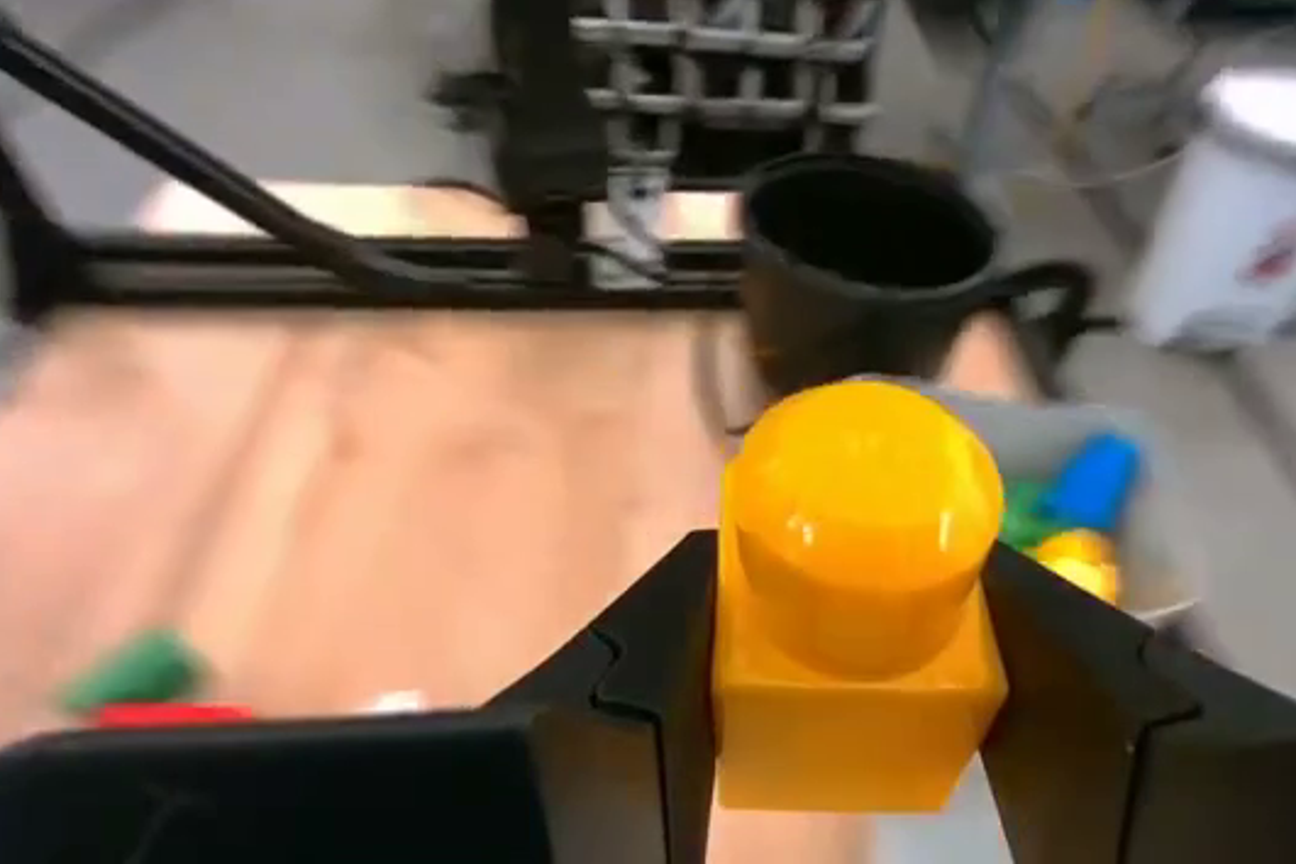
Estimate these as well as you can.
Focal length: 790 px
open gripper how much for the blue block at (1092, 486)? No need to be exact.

Edge to edge, the blue block at (1092, 486) spans 39 mm.

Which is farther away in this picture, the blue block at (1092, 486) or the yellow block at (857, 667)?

Between the blue block at (1092, 486) and the yellow block at (857, 667), the one lying at greater depth is the blue block.

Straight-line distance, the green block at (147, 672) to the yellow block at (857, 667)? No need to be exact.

The actual distance between the green block at (147, 672) and the yellow block at (857, 667) is close to 421 mm.

